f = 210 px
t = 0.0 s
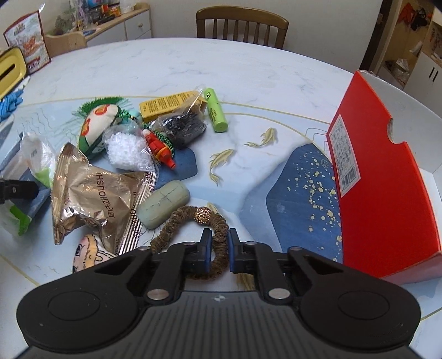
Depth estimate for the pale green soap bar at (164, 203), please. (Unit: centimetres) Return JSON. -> {"estimate_cm": 17.4}
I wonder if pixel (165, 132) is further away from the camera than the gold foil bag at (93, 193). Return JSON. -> {"estimate": true}
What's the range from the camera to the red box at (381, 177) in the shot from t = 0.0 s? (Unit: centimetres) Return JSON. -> {"estimate_cm": 13.2}
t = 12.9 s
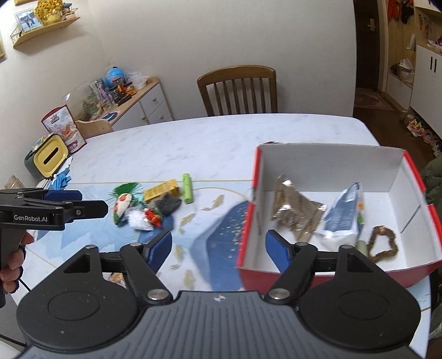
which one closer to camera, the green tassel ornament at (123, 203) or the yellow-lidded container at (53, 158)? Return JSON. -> {"estimate": "green tassel ornament"}
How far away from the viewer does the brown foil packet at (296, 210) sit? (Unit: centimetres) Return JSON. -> {"estimate_cm": 30.7}
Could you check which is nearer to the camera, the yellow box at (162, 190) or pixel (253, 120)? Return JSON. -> {"estimate": "yellow box at (162, 190)"}
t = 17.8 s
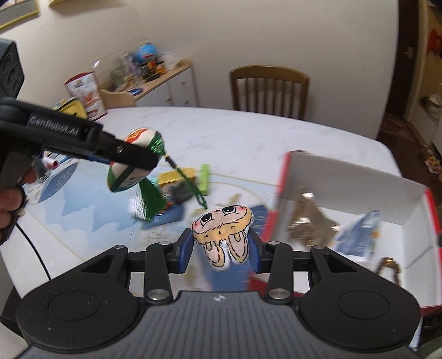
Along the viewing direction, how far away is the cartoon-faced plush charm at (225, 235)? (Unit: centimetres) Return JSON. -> {"estimate_cm": 12.7}
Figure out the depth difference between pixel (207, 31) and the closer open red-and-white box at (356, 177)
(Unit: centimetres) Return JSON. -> {"estimate_cm": 72.4}
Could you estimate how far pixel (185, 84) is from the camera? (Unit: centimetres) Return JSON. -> {"estimate_cm": 120.2}
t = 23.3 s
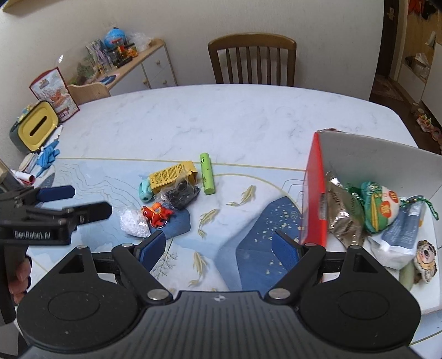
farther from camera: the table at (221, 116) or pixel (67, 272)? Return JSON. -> {"estimate": "table at (221, 116)"}
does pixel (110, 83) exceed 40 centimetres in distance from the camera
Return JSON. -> {"estimate": true}
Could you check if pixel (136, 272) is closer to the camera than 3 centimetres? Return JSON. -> {"estimate": false}
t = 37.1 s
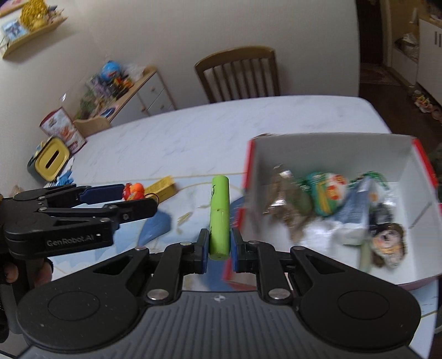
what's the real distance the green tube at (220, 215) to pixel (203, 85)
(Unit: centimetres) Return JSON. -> {"estimate_cm": 113.3}
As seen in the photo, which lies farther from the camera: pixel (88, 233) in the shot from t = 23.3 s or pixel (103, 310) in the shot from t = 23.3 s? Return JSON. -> {"estimate": "pixel (88, 233) in the shot from t = 23.3 s"}
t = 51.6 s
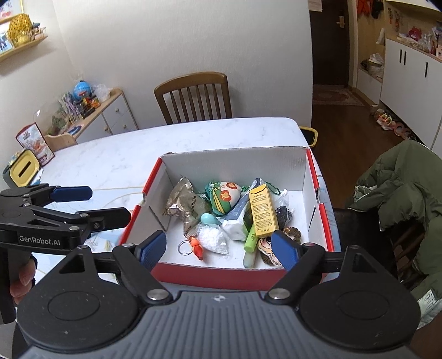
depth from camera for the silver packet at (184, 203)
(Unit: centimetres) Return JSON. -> {"estimate_cm": 37.8}
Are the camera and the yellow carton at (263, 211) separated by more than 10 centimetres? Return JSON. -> {"estimate": true}
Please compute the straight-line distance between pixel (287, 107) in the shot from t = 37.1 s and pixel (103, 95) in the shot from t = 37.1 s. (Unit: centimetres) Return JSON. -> {"estimate_cm": 108.8}
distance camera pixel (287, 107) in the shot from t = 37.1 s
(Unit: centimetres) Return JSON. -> {"estimate_cm": 51.2}
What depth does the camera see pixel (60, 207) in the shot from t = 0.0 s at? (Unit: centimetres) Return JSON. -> {"estimate_cm": 12.7}
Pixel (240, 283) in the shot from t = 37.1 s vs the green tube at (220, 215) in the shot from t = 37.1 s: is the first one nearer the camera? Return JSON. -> {"estimate": false}
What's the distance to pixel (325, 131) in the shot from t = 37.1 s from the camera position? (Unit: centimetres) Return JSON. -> {"estimate_cm": 42.0}
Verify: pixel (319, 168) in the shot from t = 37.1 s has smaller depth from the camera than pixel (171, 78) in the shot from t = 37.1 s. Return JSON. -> {"estimate": true}
